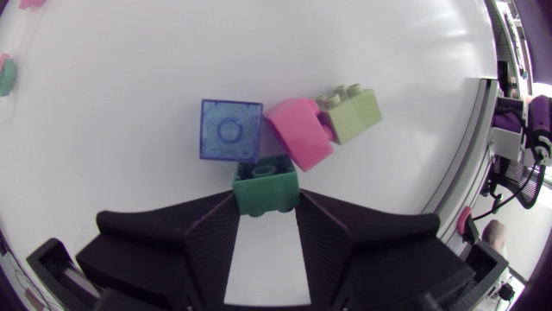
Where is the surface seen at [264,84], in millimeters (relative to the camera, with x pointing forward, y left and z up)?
(113, 2, 34)

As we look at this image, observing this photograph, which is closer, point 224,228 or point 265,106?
point 224,228

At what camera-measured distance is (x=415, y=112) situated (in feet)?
0.45

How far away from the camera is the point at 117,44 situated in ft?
0.30

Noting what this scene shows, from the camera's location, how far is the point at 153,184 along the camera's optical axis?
114mm

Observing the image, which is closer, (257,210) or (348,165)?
(257,210)

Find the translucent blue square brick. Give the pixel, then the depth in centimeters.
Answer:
(229, 130), 9.7 centimeters

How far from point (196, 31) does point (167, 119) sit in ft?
0.19

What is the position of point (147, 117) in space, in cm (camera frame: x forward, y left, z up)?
(10.5, 7.6, 1.5)

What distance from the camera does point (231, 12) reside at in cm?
10.1

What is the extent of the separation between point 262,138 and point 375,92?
9.0 centimetres

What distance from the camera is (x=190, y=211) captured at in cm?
5.8

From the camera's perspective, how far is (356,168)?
0.442ft

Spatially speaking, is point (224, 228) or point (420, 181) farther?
point (420, 181)

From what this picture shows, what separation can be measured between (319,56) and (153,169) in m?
0.13

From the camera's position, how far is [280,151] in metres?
0.12

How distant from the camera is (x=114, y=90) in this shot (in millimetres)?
97

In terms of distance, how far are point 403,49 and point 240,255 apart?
216mm
